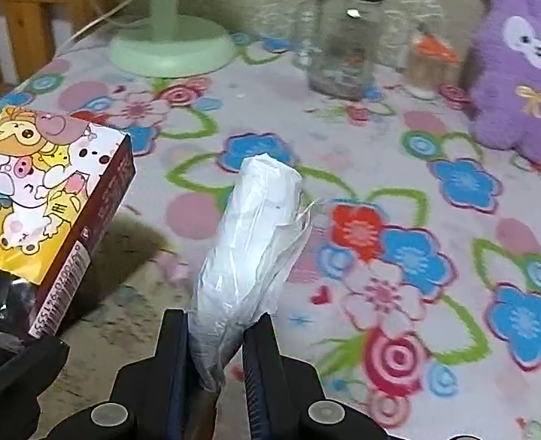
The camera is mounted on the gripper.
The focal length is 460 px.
> Pick the farther one: pixel x=323, y=326 or pixel x=296, y=22. Tell me briefly.
It would be pixel x=296, y=22.
> How long would a straight line from pixel x=74, y=0 to pixel x=360, y=258 be? Tell me briefly.
My estimate is 60.6 cm.
> am i right that pixel x=392, y=115 is further from camera than pixel x=360, y=258
(yes/no)
yes
> Work out whether pixel x=387, y=363 or pixel x=291, y=23 is the more distant one. Tell me briefly.
Pixel x=291, y=23 is more distant.
> What's the z-distance of pixel x=74, y=0 from the camera? Tell me briefly.
It's about 63.8 cm away.
> what is distance between pixel x=392, y=115 and pixel x=291, y=23
Tell me briefly.
Approximately 22.2 cm.
